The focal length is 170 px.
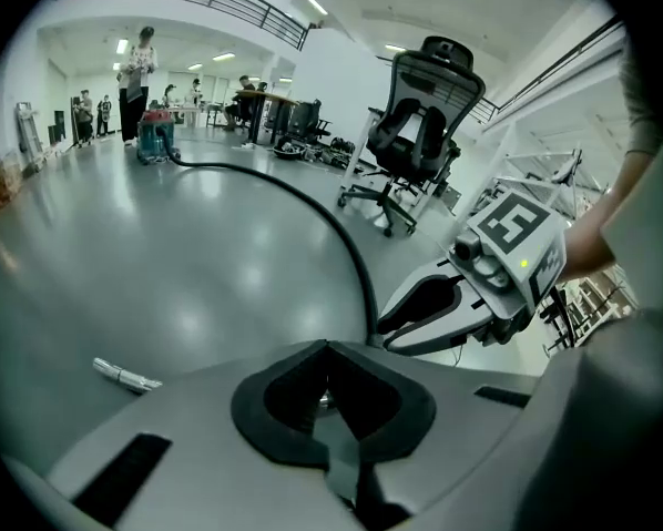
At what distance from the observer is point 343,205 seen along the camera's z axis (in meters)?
1.141

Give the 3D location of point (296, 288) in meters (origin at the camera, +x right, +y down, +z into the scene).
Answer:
(-0.115, 0.077, 0.545)

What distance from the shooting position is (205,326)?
358 mm

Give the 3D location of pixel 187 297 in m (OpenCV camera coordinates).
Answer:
(-0.407, 0.096, 0.384)

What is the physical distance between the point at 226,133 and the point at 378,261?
3.637 metres

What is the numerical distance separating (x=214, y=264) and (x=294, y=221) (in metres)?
0.450

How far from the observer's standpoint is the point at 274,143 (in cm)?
238.7

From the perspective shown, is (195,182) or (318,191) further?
(318,191)

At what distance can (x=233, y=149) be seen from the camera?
155.7 centimetres

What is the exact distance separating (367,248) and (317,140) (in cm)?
463.8

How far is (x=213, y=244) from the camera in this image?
543mm

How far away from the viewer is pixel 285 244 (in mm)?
678

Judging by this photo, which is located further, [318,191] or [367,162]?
[367,162]

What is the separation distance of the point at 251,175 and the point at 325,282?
104.8 cm

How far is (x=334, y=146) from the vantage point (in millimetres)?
3821

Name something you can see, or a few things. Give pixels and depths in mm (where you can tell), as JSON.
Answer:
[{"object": "person", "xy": [143, 61]}, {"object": "office chair", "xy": [420, 133], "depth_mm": 701}, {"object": "vacuum cleaner", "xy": [156, 141]}]

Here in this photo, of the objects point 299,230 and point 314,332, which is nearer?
point 314,332

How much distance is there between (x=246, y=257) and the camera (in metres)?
0.559
